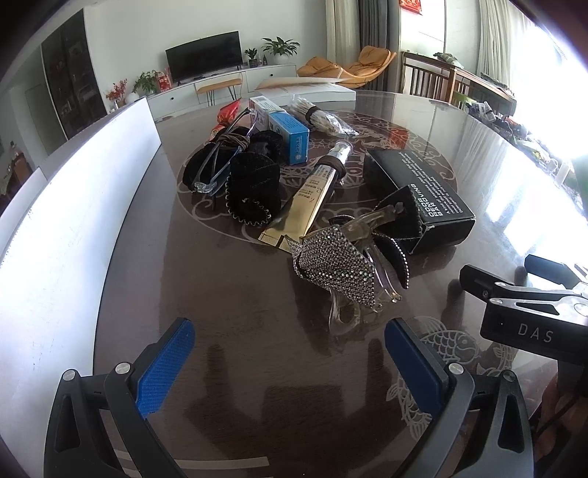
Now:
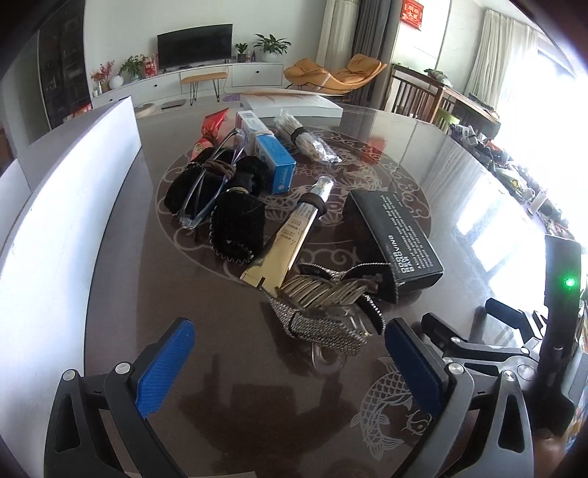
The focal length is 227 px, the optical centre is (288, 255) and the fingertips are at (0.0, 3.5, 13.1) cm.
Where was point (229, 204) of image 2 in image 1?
[241, 164]
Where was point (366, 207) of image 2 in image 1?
[385, 162]
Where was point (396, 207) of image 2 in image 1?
[416, 161]
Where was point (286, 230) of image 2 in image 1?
[304, 189]
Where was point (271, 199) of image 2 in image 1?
[289, 169]
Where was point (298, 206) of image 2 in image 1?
[316, 168]
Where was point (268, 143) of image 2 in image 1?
[281, 117]
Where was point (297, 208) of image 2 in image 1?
[314, 170]
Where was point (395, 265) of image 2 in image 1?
[422, 209]
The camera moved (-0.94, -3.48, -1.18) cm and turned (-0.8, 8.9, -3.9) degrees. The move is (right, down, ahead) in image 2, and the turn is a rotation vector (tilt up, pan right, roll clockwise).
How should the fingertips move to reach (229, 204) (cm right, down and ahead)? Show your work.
Same point in image 1: (241, 164)
Lens distortion: too large to triangulate
Depth ≈ 15.7 cm
Right of the camera ≈ -4.2 cm
Down from the camera ≈ -3.7 cm
From the fingertips = (right, down, depth) - fingertips = (-4.2, -3.7, 15.7) - (0.0, 3.5, 13.1) = (-4.2, -7.2, 2.6) cm
If I closed now, would that point be between the fingertips? no
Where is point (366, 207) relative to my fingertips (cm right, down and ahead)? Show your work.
Same point in image 1: (385, 162)
Lens distortion: too large to triangulate
Depth ≈ 19.2 cm
Right of the camera ≈ 7.0 cm
Down from the camera ≈ -4.3 cm
From the fingertips = (right, down, depth) - fingertips = (7.0, -4.3, 19.2) - (0.0, 3.5, 13.1) = (7.0, -7.8, 6.1) cm
If I closed now, would that point be between the fingertips? no
